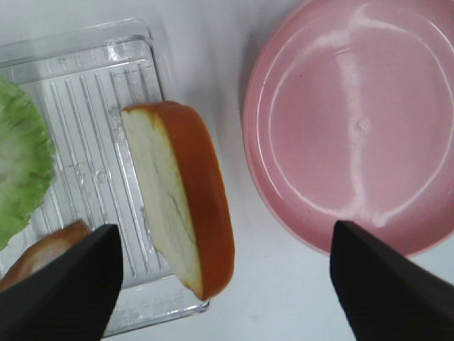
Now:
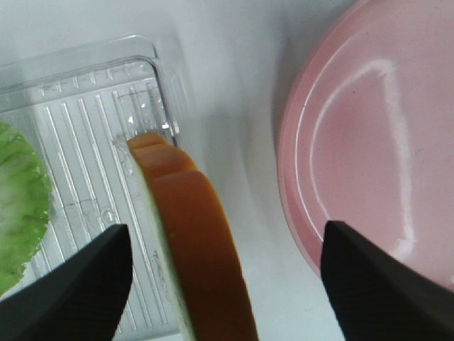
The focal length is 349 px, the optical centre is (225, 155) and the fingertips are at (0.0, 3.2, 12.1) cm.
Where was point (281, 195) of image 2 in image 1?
[247, 155]
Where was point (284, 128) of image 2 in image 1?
[247, 101]
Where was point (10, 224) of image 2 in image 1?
[20, 177]
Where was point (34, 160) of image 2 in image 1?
[40, 125]
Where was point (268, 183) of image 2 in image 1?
[235, 148]
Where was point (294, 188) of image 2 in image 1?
[256, 151]
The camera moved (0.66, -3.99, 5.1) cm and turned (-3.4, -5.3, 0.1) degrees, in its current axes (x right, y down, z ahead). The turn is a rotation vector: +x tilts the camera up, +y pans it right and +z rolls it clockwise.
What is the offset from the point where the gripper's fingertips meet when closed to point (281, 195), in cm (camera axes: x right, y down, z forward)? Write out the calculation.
In image 1: (247, 155)
Lens distortion: small
Without the rotation = (247, 155) rotated by (3.4, 5.3, -0.1) degrees = (280, 134)
Parallax in y = 134 − 195 = -61 px
Pixels from centre = 134 − 155 = -21 px
Depth = (focal length × move down − pixels from centre × move ahead) / parallax = (349 × (-3.99) − (-21) × 5.1) / (-61) = (-1392.51 − (-107.1)) / (-61) = -1285.41 / (-61) = 21.1 cm
Right of the camera = (x − centre x) × depth / focal length = (281 − 225) × 21.1 / 349 = 3.4 cm
Down from the camera = (y − centre y) × depth / focal length = (195 − 155) × 21.1 / 349 = 2.4 cm
Offset = (right, down, depth) − fingertips = (3.4, 2.4, 21.1) − (0.0, 3.2, 12.1) = (3.4, -0.8, 9.0) cm
Between the fingers? no
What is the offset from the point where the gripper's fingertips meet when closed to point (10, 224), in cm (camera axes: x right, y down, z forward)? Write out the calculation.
In image 1: (20, 177)
Lens distortion: small
Without the rotation = (20, 177) rotated by (3.4, 5.3, -0.1) degrees = (62, 156)
Parallax in y = 156 − 224 = -68 px
Pixels from centre = 156 − 155 = 1 px
Depth = (focal length × move down − pixels from centre × move ahead) / parallax = (349 × (-3.99) − 1 × 5.1) / (-68) = (-1392.51 − 5.1) / (-68) = -1397.61 / (-68) = 20.6 cm
Right of the camera ≈ -12.5 cm
Down from the camera ≈ 4.0 cm
Offset = (right, down, depth) − fingertips = (-12.5, 4.0, 20.6) − (0.0, 3.2, 12.1) = (-12.5, 0.8, 8.5) cm
Between the fingers? no
